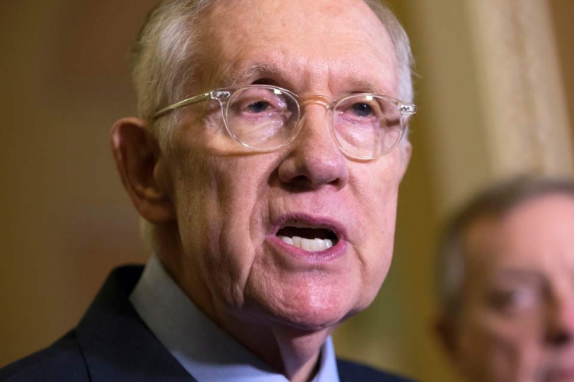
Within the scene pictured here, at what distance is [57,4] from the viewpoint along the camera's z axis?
554 centimetres

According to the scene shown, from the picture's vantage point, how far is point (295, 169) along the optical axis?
1.52 meters

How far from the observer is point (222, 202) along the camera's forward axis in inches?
62.0

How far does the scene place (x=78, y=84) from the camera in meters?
5.87

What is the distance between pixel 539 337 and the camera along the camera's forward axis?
2658 mm

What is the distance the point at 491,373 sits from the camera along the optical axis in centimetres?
274

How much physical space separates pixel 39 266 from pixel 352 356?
7.65ft

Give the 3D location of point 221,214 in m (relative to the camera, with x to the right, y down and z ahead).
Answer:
(-0.13, 0.05, 1.57)

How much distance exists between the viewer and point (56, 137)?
5.76m

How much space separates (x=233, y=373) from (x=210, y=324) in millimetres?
123

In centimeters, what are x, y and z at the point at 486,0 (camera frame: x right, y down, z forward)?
(112, -107, 424)

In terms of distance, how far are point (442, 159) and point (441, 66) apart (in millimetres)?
529

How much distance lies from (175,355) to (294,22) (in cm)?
78

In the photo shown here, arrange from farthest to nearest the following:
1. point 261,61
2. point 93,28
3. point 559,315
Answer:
point 93,28 → point 559,315 → point 261,61

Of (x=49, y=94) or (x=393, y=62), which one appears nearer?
(x=393, y=62)

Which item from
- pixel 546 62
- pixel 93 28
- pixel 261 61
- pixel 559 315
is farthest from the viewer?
pixel 93 28

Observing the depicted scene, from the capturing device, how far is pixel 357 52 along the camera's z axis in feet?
5.47

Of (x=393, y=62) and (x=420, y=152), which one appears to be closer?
(x=393, y=62)

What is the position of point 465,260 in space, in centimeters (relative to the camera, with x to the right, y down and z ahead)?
(69, 27, 293)

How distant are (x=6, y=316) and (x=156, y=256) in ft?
12.9

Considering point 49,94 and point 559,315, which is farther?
point 49,94

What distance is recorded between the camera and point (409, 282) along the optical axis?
4.55 metres

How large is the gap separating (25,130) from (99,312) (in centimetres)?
419
